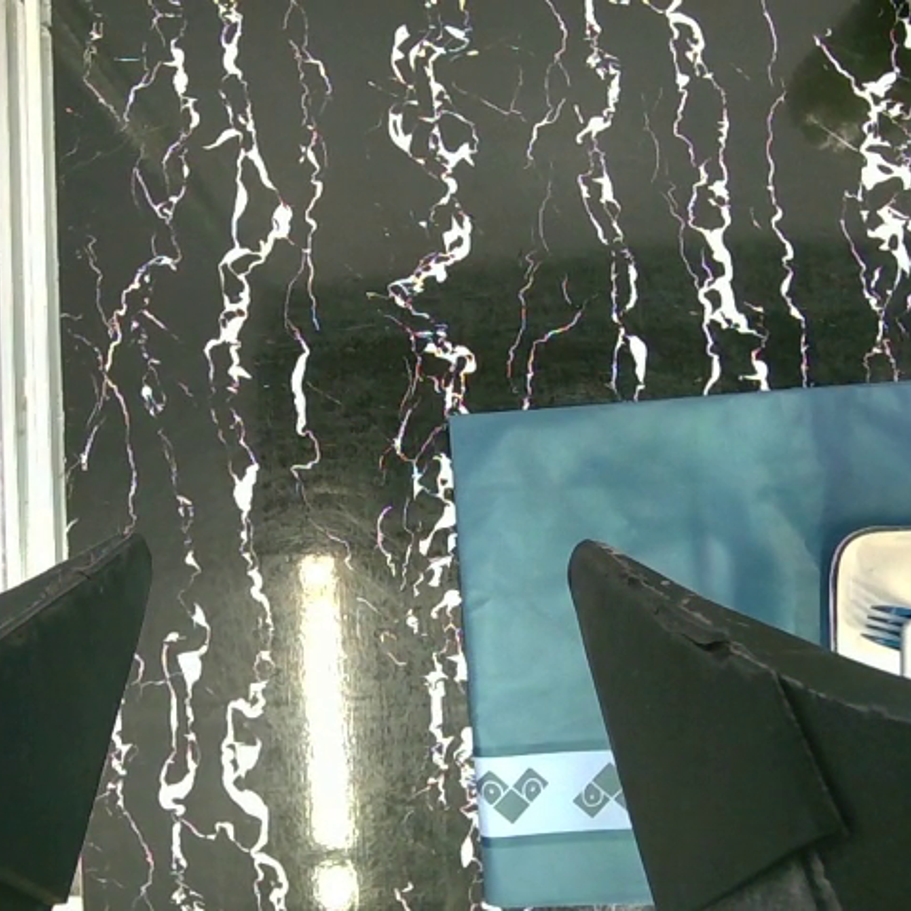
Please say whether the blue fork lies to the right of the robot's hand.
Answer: yep
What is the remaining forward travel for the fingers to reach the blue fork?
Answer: approximately 10.6 cm
